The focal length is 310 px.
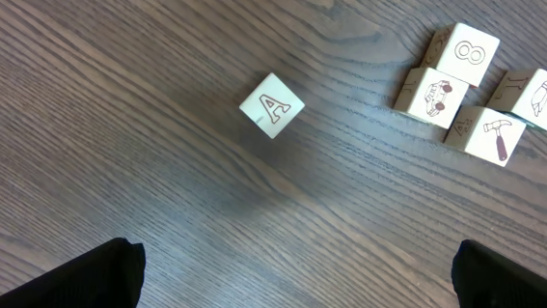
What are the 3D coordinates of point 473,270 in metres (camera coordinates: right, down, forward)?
(0.054, 0.032, 0.082)

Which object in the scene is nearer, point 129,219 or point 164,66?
point 164,66

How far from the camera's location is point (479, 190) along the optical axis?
0.754 ft

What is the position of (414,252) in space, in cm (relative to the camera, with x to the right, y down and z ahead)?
(11.1, 7.7, 24.2)

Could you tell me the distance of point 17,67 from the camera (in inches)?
8.83

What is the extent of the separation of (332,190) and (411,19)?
13.2cm

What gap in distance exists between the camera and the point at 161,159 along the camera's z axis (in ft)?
0.768

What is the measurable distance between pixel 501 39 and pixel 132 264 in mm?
256

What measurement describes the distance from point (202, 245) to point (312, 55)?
16.5cm

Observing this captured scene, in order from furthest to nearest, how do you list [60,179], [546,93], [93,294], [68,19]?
[60,179], [68,19], [546,93], [93,294]

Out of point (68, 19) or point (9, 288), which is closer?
point (68, 19)

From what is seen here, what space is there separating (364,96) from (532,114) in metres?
0.104

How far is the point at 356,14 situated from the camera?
20.8cm

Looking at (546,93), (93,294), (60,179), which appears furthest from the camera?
(60,179)

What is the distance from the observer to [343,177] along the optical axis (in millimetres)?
231

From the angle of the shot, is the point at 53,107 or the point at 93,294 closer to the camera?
the point at 93,294

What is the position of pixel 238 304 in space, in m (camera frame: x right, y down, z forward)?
(-0.028, 0.122, 0.257)

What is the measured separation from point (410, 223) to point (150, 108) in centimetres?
21.1

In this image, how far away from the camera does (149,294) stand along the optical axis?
0.258 metres

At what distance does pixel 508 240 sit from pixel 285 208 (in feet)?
0.585

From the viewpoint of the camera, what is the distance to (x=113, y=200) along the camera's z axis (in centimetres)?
24.2

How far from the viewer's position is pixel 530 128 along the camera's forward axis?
21.9cm

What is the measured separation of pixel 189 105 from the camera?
0.225 metres
